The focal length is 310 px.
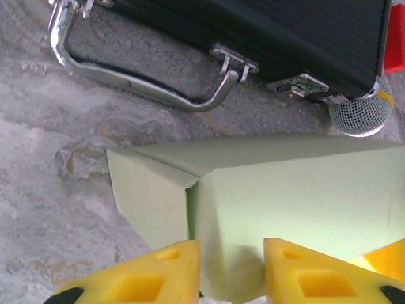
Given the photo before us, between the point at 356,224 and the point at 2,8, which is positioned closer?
the point at 356,224

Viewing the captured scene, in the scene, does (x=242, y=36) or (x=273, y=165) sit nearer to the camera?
(x=273, y=165)

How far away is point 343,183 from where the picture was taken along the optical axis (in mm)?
127

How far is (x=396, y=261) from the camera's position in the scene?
0.568 ft

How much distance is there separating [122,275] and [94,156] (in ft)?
0.400

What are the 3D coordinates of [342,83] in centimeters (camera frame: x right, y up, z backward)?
(9.3, 4.6, -19.9)

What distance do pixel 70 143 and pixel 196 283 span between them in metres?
0.121

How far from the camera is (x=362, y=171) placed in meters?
0.133

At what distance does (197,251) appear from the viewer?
0.287 ft

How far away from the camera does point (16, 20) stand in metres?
0.163

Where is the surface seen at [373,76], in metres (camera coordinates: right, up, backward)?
(0.117, 0.051, -0.201)

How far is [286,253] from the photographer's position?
80 millimetres

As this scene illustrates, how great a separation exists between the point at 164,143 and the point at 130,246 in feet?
0.216

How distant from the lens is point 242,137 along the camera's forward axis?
0.214 m

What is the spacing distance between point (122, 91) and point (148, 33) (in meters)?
0.041

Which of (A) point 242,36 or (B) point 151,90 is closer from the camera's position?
(A) point 242,36

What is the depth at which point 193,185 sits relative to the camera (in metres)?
0.104
